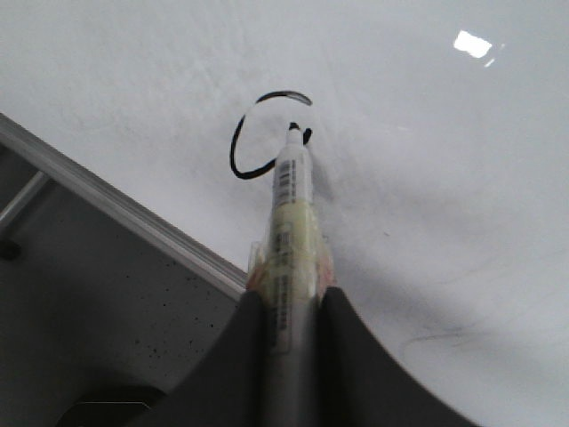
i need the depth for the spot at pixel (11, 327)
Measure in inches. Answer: 43 inches
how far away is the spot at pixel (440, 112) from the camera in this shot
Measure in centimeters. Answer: 17 centimeters
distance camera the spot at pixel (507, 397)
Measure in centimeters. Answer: 20 centimeters
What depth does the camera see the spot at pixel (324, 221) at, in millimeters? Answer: 209 millimeters
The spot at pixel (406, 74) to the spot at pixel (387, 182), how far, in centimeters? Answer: 5 centimeters
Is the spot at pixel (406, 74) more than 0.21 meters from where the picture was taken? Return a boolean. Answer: false
